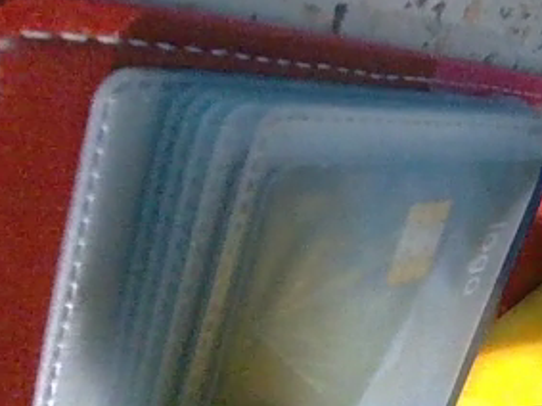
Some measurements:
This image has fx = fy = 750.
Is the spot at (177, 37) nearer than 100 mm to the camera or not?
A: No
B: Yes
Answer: B: Yes
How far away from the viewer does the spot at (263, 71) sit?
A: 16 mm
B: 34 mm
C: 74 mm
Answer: C: 74 mm
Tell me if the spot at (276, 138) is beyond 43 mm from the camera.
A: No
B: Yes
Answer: B: Yes
